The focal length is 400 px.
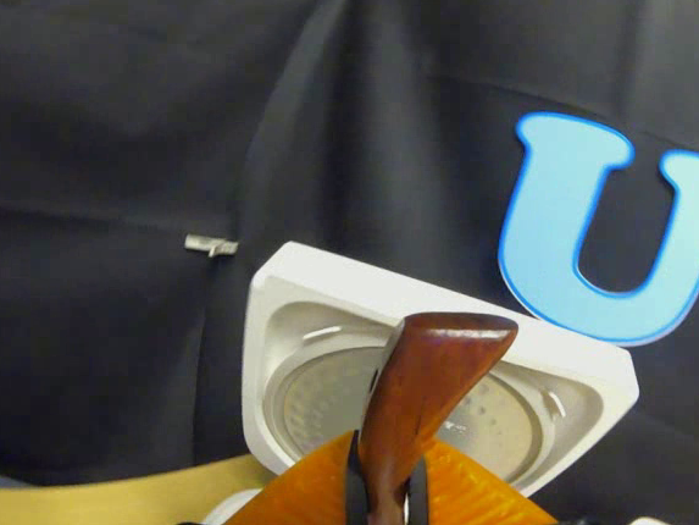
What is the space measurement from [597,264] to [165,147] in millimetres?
825

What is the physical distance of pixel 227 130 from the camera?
704 millimetres

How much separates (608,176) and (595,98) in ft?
0.430

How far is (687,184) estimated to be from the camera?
352 mm

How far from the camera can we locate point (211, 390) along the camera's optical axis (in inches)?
30.91

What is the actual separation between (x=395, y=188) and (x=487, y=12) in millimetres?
377

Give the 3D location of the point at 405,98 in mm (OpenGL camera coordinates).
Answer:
(84, 291, -559)

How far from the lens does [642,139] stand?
0.388 meters

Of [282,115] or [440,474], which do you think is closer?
[440,474]

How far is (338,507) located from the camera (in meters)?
0.085

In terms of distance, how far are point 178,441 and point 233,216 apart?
0.676m

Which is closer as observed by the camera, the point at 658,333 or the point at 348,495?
the point at 348,495

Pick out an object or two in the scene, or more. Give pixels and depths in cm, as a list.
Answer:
- lid (322, 322): 21.4 cm

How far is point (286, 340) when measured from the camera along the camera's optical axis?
22.6cm

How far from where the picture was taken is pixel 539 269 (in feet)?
1.585

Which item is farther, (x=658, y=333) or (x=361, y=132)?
(x=361, y=132)

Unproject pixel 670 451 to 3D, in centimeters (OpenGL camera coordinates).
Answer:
(43.3, -30.2, -34.0)

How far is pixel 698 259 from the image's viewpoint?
347 mm
